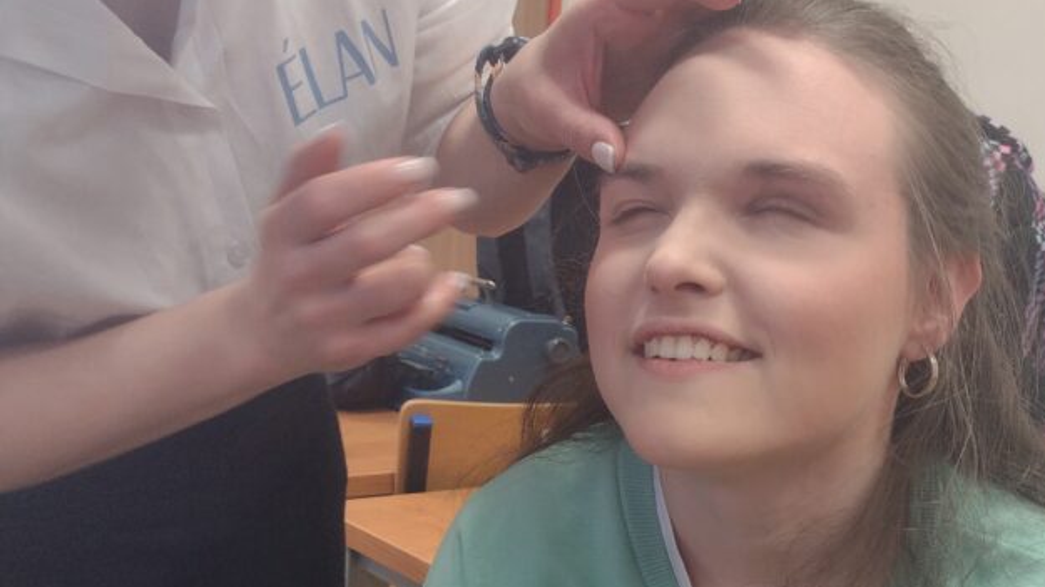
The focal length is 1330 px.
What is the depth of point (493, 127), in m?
0.581
